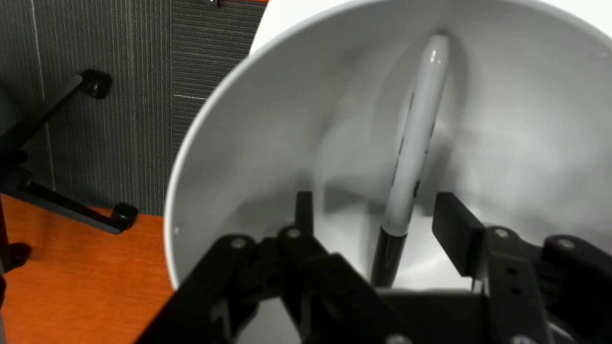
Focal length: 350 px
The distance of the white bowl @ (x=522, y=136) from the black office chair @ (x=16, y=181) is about 1.023 m.
